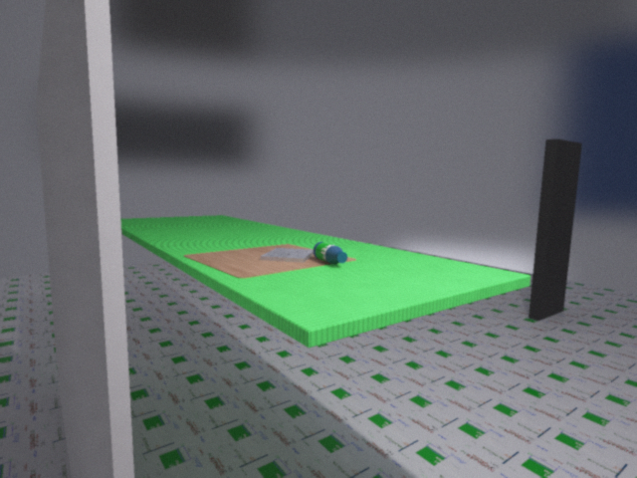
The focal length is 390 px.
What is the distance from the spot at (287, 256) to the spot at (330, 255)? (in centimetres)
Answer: 13
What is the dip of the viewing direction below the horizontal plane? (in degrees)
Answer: 8
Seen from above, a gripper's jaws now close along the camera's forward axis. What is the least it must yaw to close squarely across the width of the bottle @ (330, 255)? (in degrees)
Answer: 62
